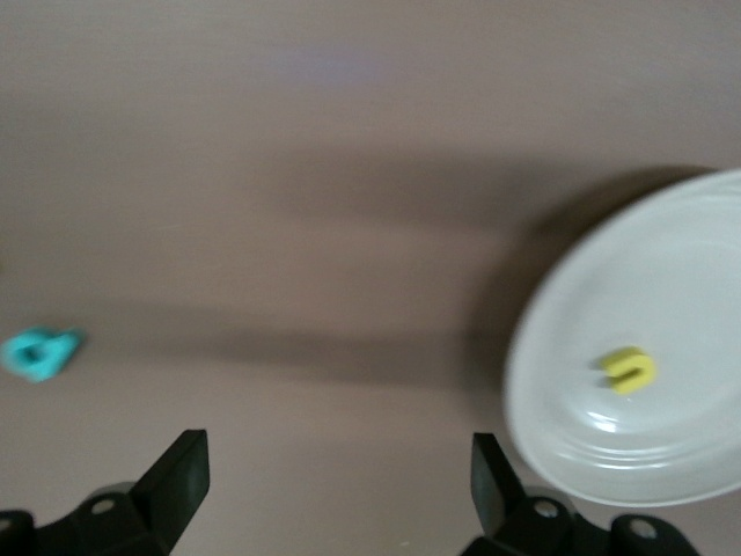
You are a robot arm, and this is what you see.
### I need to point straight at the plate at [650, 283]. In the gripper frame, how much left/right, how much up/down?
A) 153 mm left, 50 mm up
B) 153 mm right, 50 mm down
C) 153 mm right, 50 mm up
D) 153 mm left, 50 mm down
C

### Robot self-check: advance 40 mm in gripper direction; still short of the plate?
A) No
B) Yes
B

